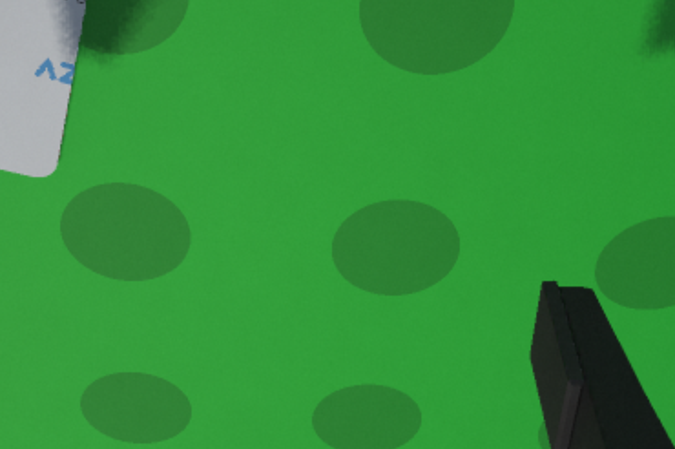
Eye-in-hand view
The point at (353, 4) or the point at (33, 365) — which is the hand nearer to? The hand is nearer to either the point at (353, 4) or the point at (33, 365), and that one is the point at (353, 4).
